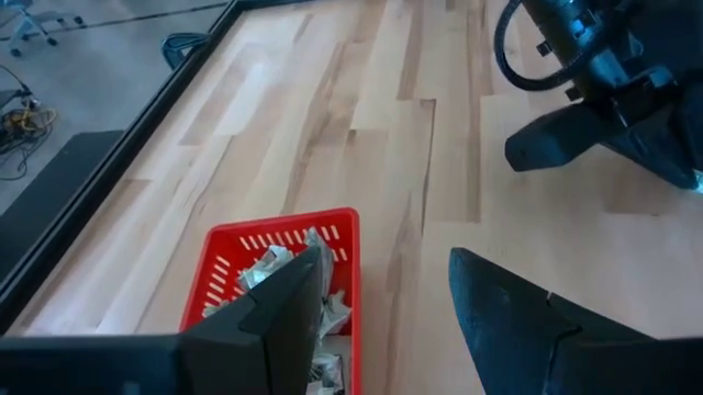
Range to the bin at [352, 235]? Report lengths in centimetres. Roughly is fine.
Depth: 23 centimeters.
Next, the distance between point [665, 103] and the bin at [352, 235]. Report lengths in centimetres. Roughly is fine.
About 22 centimeters, straight-line.
Give me the range from the camera to point [84, 203]. Report lengths in centimetres. Roughly is fine.
Maybe 39 centimeters.
Find the real distance, not the image one, between point [519, 99] and point [88, 106]. Report lengths in centimetres. Roughly is fine.
Somewhere around 289 centimeters.
Need depth of point [492, 96] from the camera. Report lengths in centimetres. Roughly is fine.
Maybe 36 centimeters.
